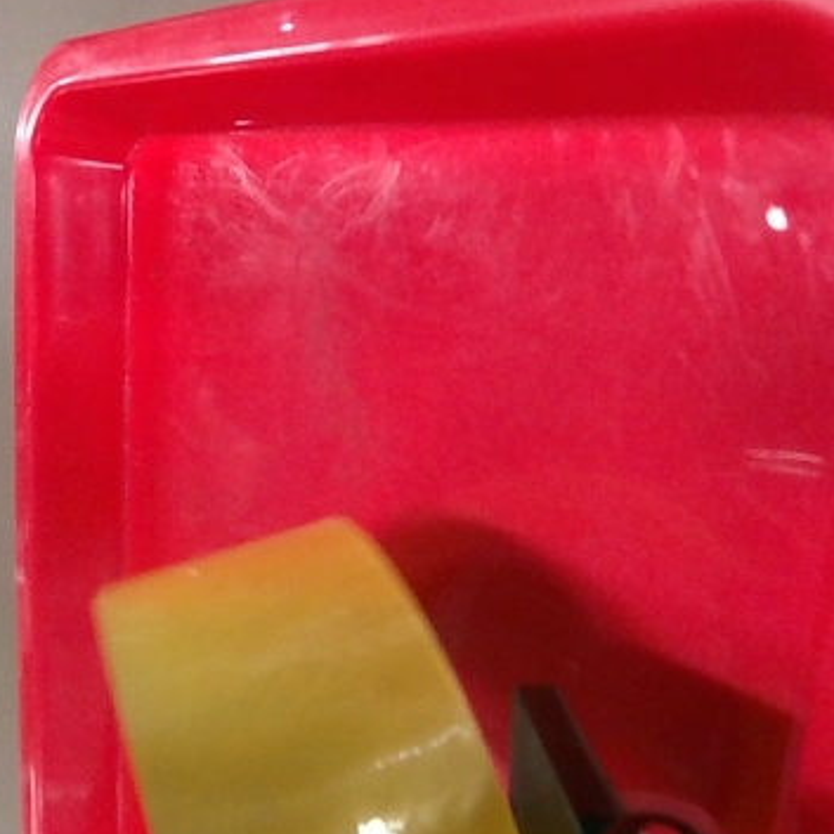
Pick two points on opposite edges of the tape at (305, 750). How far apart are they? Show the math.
Physical span ≈ 5.4 cm
Edge pixels: (139, 798), (470, 710)
Span in the image = √((470 − 139)² + (798 − 710)²) = 342 px
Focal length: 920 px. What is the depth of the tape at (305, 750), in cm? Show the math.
Depth = focal length × physical span / span in the image = 920 × 5.4 / 342 = 14.5 cm
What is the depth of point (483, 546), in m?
0.194
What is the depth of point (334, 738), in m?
0.145
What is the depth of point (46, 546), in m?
0.304
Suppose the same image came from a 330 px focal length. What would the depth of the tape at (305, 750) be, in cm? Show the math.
Depth = focal length × physical span / span in the image = 330 × 5.4 / 342 = 5.2 cm
